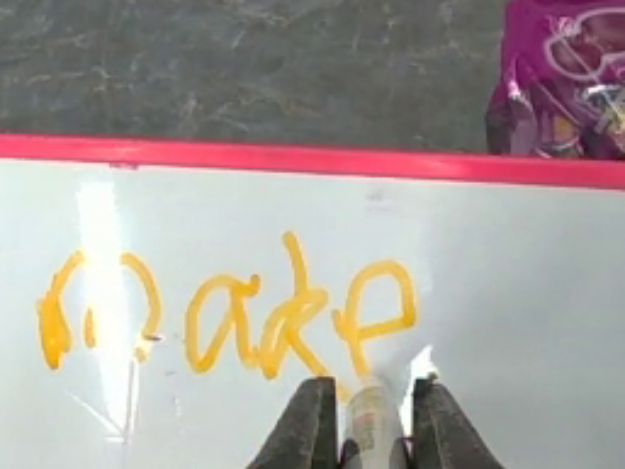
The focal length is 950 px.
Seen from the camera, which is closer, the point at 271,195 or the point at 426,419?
the point at 426,419

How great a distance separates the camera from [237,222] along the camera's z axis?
0.219 m

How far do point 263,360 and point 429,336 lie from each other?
0.040 meters

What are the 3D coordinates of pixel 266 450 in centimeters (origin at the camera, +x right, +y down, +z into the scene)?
(-0.6, 2.6, 11.5)

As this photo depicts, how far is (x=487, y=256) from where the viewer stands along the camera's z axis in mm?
204

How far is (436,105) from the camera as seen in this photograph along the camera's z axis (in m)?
0.429

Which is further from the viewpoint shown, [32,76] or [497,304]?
[32,76]

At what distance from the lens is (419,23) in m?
0.453

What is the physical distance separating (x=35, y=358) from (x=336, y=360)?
77mm

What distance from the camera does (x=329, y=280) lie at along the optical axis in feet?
0.707

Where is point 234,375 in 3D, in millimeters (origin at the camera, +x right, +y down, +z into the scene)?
(-18, 34, 226)

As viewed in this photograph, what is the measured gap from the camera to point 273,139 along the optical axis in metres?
0.450

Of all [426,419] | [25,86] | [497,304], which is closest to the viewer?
[426,419]

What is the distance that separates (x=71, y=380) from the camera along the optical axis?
0.780ft

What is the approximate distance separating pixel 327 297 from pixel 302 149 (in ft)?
0.111

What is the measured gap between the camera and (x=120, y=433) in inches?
9.32

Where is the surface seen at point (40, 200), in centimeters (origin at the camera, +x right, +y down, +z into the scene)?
(-6.4, -0.8, 23.1)

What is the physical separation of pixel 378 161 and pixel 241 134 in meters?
0.256

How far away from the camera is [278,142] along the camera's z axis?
1.470 feet

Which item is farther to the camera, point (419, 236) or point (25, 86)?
point (25, 86)

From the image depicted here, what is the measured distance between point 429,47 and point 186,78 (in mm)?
123

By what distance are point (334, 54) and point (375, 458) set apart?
0.354 meters

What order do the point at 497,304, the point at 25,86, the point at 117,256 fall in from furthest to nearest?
the point at 25,86
the point at 117,256
the point at 497,304
